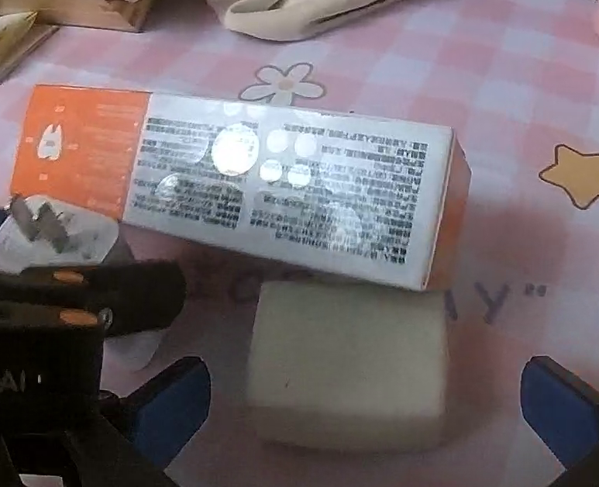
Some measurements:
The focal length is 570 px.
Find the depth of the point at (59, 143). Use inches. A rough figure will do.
7

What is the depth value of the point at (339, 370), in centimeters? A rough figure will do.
15

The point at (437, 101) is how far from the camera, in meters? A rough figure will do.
0.25

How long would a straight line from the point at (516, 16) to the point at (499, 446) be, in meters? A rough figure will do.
0.24

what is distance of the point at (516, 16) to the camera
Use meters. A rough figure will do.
0.29

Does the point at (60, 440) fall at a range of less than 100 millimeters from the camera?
yes

